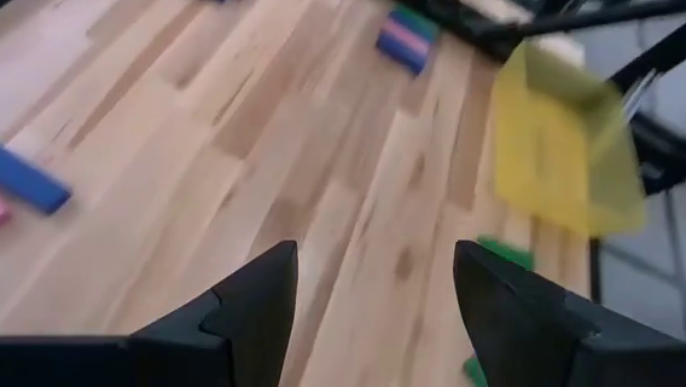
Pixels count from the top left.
Could you tell me how far apart pixel x=114, y=271 and pixel x=610, y=180 really are in millimetres? Return JSON. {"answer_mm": 615}
Please report the distance between the lens and pixel x=489, y=166. Answer in millimetres. Return JSON. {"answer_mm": 524}
Camera distance of pixel x=114, y=271 in millimetres? Return JSON. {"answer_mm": 317}
Taking pixel x=254, y=57 as the reference, how far behind it is pixel x=432, y=73 in depth in millimetres? Return JSON. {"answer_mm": 104}
